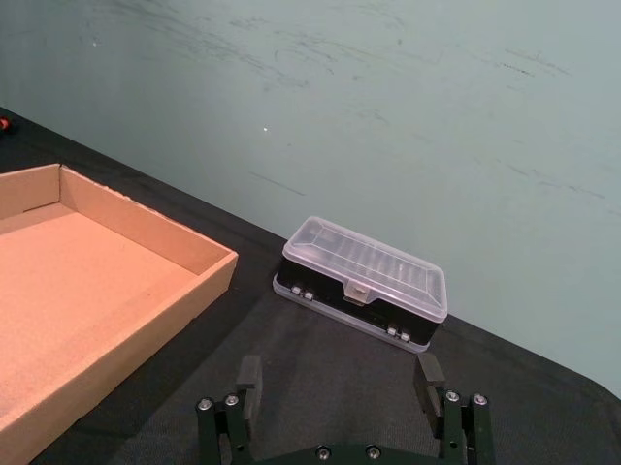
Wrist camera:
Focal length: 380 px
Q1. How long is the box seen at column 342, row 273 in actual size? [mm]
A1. approx. 150 mm

